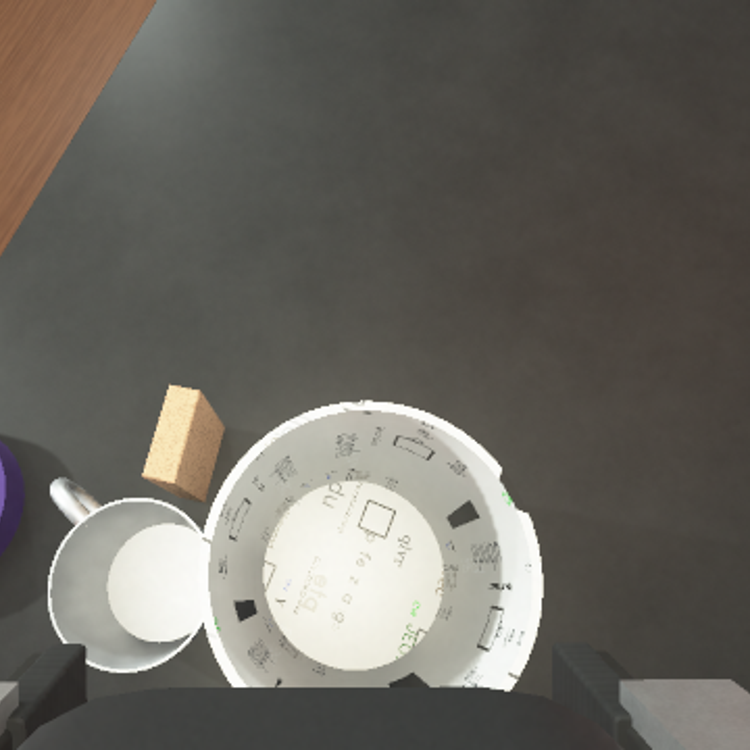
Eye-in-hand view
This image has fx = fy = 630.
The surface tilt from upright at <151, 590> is 90 degrees.
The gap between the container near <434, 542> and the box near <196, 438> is 3.7 cm.
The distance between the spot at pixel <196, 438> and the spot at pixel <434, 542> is 15.3 cm.
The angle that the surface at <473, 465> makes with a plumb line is 3 degrees.
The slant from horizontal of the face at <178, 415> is 1 degree.
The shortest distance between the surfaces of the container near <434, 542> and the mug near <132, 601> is 1.0 cm.
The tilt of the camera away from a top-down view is 19 degrees.
